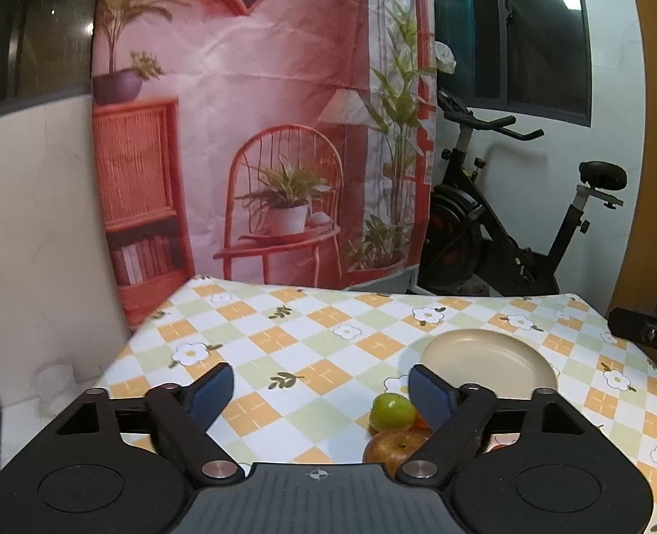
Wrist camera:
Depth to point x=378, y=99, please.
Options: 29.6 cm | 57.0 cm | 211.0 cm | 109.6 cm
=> 109.6 cm
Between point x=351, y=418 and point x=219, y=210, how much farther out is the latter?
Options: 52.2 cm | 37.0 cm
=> 52.2 cm
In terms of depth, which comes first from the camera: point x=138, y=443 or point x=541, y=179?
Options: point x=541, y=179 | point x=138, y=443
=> point x=138, y=443
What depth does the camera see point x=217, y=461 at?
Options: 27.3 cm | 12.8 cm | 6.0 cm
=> 6.0 cm
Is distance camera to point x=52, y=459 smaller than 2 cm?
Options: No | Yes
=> No
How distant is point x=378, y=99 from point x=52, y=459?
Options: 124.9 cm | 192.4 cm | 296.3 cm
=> 124.9 cm
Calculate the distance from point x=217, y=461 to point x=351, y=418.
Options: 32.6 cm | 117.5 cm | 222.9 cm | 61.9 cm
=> 32.6 cm
